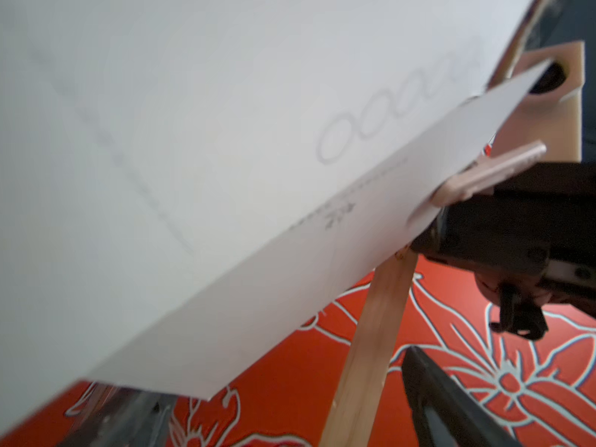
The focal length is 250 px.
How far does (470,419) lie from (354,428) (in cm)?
12.4

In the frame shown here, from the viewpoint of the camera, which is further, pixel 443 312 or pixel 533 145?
pixel 443 312

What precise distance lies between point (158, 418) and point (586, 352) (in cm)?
63.2

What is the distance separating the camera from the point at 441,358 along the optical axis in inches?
17.53

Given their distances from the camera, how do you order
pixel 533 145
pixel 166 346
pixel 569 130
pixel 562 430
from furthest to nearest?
pixel 562 430 > pixel 569 130 > pixel 533 145 > pixel 166 346

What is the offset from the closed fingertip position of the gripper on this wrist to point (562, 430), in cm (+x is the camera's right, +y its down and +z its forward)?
(39.6, 24.2, 29.3)

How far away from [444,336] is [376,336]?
36.3 cm

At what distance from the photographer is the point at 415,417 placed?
90mm

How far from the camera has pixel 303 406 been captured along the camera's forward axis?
0.445 meters

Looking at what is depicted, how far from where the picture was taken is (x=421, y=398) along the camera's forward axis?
0.086 meters

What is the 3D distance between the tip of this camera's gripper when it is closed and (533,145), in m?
0.135

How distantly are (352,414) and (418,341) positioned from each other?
0.356 m

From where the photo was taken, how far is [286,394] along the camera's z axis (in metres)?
0.457

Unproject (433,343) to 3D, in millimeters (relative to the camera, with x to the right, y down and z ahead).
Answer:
(241, 199, 456)

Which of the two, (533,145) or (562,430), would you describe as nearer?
(533,145)

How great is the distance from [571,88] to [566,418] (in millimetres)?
482

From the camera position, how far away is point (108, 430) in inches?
2.38

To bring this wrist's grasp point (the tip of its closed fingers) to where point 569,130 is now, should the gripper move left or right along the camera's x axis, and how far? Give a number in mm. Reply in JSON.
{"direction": "right", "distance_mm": 182}

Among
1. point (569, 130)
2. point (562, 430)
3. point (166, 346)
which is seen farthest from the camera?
point (562, 430)

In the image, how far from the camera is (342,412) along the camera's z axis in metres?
0.167

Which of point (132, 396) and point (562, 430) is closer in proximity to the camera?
point (132, 396)

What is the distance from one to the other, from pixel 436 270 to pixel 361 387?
40.7 cm

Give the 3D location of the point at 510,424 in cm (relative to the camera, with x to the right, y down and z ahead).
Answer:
(32.5, 28.9, 40.0)

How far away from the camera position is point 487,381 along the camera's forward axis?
424 millimetres

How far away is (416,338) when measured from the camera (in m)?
0.463

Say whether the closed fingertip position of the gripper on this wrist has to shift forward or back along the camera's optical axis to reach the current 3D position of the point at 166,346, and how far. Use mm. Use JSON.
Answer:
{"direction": "back", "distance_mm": 27}

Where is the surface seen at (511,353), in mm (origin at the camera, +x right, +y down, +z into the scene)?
(360, 205, 436)
